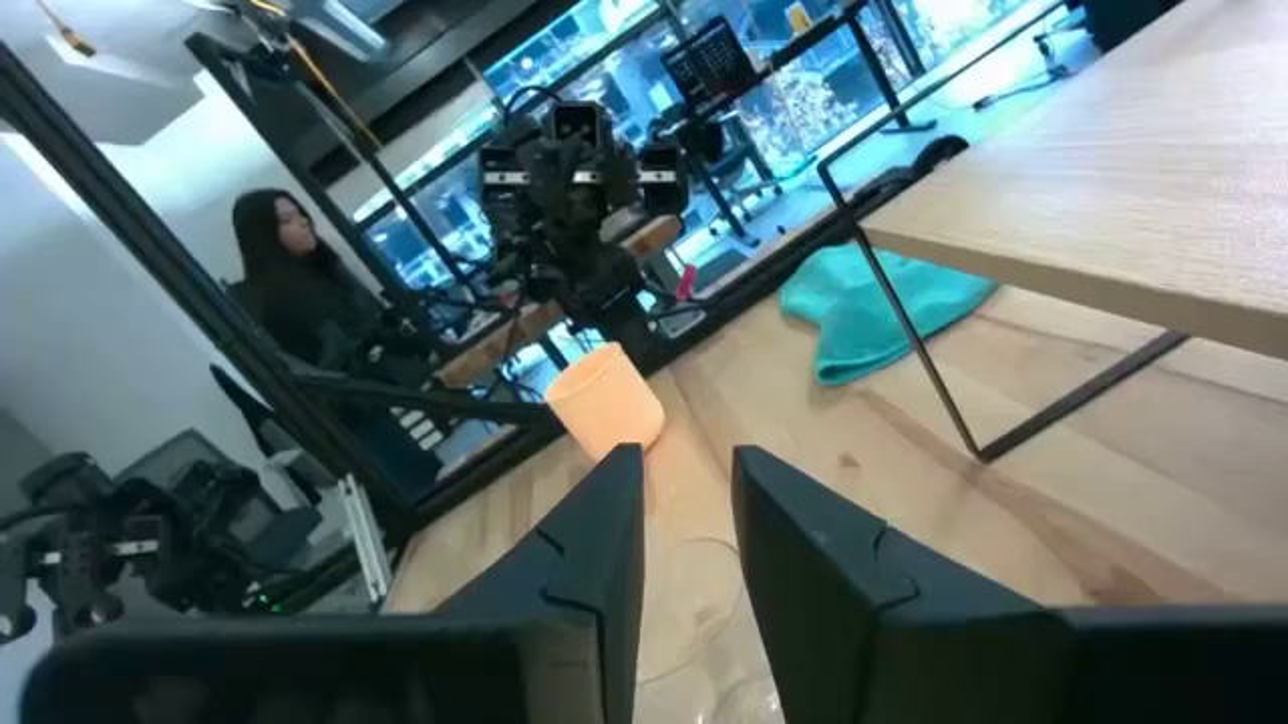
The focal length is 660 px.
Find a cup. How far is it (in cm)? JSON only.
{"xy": [600, 399], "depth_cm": 57.7}
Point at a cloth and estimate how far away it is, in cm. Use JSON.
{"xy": [866, 322], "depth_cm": 50.7}
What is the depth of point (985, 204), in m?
0.24
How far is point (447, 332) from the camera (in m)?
2.18
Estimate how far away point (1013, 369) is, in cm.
39.2
